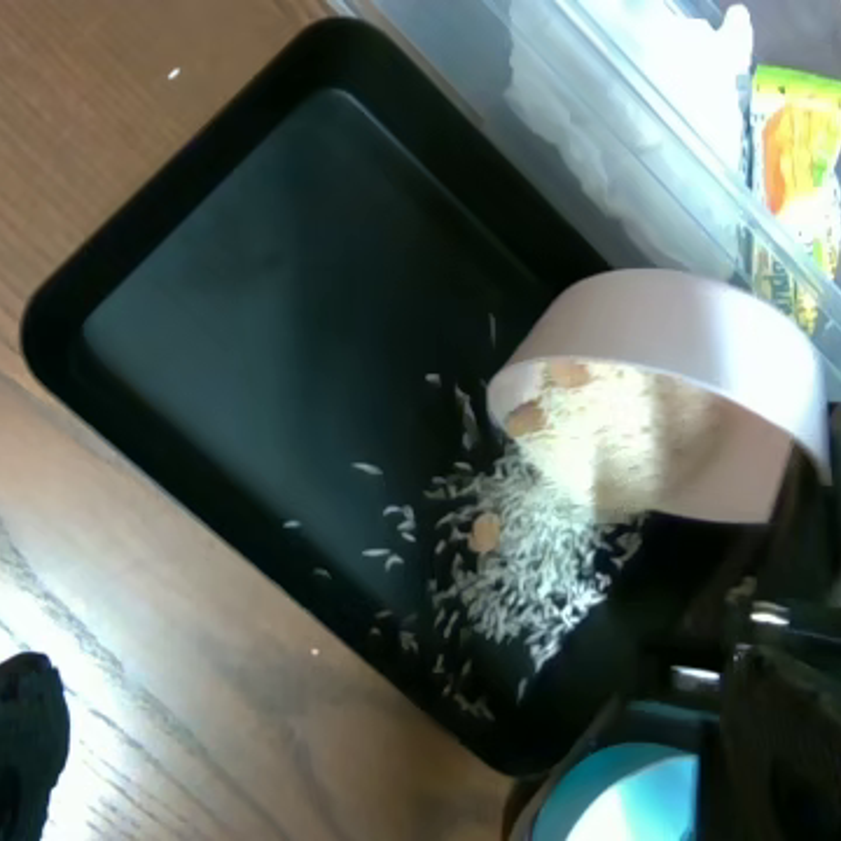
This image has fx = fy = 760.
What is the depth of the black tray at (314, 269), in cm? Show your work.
Physical span: about 19.4 cm
Edges: (258, 564), (583, 238)
Span in pixels = sqrt((583 - 258)^2 + (564 - 238)^2) = 460 px
Distance from the camera = focal length * physical span / span in pixels = 760 * 19.4 / 460 = 32.1 cm
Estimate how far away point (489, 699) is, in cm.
33.8
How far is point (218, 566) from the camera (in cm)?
31.4
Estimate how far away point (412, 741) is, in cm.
33.1
